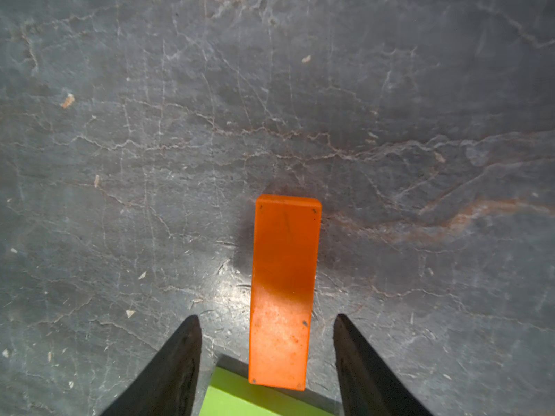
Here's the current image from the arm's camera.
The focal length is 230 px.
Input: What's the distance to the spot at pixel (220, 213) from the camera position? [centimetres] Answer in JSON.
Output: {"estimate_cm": 12.3}
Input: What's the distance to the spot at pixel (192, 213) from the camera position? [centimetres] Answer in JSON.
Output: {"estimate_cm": 12.3}
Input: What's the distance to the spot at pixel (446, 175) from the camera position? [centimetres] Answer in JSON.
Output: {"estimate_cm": 11.3}
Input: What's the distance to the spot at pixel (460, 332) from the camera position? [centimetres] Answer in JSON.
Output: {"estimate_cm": 12.8}
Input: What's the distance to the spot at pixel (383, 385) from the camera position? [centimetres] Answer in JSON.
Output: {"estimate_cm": 6.3}
